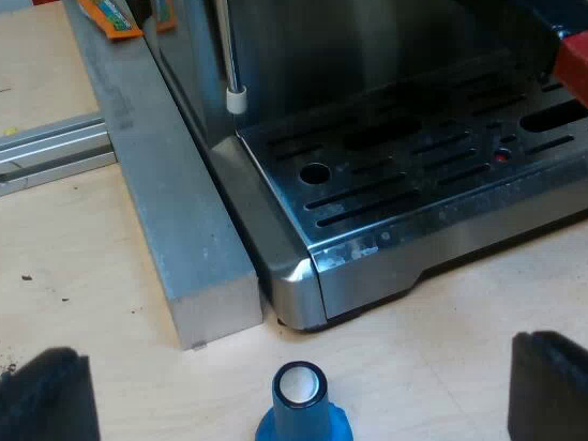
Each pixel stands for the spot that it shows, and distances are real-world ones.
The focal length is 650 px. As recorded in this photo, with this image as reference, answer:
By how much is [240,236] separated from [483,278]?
0.15 m

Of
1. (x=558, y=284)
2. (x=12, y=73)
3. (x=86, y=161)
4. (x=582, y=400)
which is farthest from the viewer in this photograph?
(x=12, y=73)

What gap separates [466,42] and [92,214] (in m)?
0.29

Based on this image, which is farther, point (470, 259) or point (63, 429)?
point (470, 259)

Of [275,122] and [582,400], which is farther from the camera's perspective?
[275,122]

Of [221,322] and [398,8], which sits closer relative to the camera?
[221,322]

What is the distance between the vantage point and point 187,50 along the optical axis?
1.337 ft

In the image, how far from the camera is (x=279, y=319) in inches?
14.81

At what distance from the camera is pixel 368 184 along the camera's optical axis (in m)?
0.39

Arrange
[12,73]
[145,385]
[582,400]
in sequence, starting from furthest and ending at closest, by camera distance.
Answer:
[12,73]
[145,385]
[582,400]

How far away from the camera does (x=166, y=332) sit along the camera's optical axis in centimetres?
38.9

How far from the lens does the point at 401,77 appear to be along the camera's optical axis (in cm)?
45.9

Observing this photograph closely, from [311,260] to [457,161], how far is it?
0.389ft

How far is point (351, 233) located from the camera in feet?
1.19

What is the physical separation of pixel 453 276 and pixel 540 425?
1.008ft

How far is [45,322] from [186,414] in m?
0.12

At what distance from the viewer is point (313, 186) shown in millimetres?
391

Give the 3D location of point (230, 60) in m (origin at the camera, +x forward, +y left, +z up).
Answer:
(0.386, 0.037, 0.094)

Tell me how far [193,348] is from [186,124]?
0.16 metres

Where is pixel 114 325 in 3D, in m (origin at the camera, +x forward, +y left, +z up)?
(0.395, 0.110, -0.065)

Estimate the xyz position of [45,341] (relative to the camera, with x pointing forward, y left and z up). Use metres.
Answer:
(0.388, 0.149, -0.073)

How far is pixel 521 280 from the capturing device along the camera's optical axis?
40.5 cm

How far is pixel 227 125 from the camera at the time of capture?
0.42m
